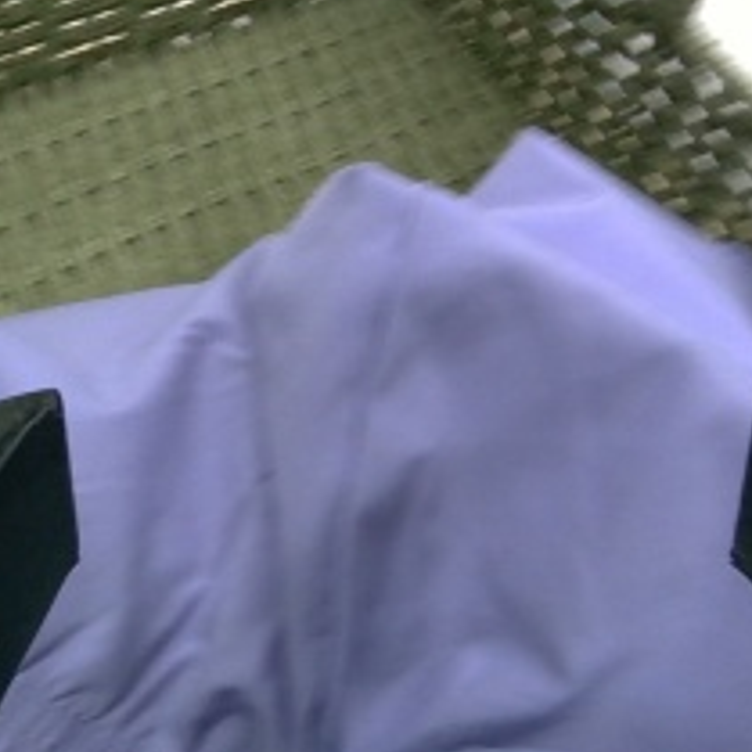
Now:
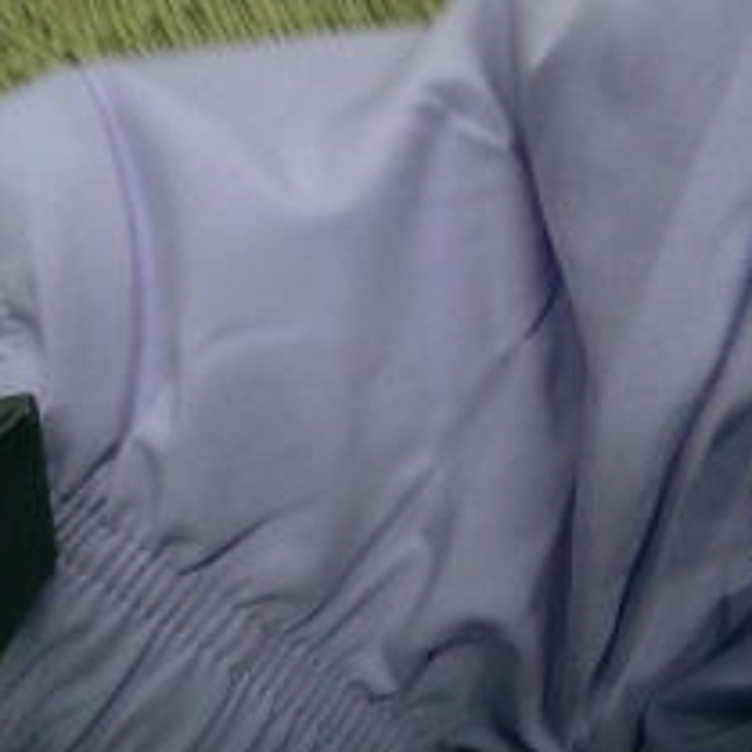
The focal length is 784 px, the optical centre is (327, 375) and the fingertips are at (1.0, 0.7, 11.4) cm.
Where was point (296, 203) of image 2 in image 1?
[99, 403]
